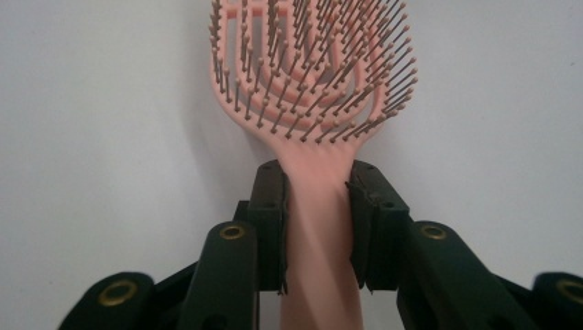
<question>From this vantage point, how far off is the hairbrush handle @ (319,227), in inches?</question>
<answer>It's roughly 3.4 inches from the lens.</answer>
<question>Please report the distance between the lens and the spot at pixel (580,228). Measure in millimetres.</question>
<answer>It's roughly 144 millimetres from the lens.</answer>
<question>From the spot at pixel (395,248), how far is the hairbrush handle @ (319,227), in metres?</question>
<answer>Around 0.022 metres, point to point.</answer>
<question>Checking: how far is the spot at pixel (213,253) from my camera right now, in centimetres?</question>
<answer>Around 6.1 centimetres.</answer>
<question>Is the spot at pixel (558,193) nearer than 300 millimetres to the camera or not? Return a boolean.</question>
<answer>True</answer>
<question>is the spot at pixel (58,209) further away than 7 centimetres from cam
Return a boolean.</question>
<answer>True</answer>
